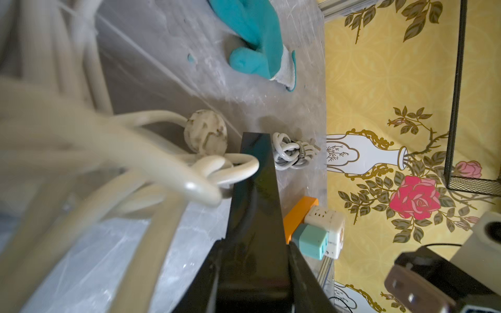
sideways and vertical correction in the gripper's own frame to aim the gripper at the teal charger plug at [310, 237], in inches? Move the gripper 3.5 inches right and 5.6 inches down.
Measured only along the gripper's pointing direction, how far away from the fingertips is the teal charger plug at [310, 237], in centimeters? 12.1 centimeters ahead.
